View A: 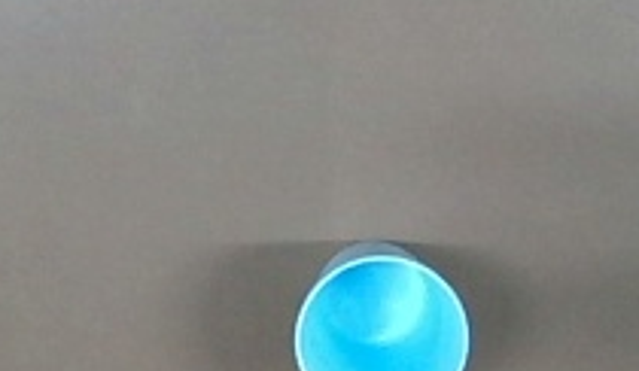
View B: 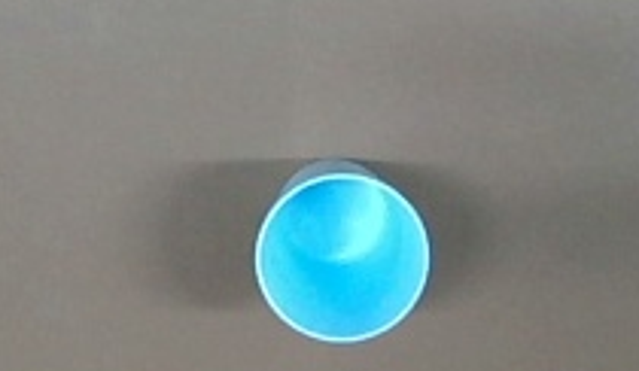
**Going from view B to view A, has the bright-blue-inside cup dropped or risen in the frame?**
Dropped

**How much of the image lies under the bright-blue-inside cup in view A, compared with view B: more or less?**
Less

